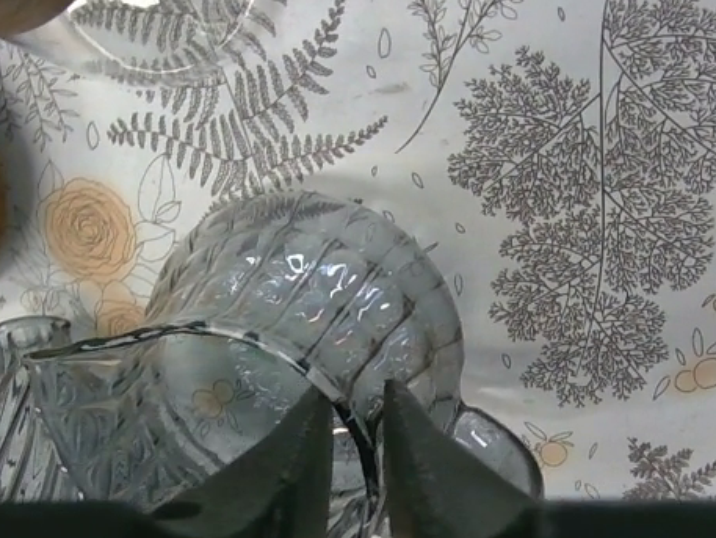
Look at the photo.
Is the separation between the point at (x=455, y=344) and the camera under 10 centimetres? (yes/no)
No

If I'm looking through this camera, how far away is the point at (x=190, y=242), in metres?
0.219 metres

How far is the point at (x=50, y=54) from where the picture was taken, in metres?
0.220 metres

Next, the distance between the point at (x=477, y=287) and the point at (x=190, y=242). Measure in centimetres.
10.2 centimetres

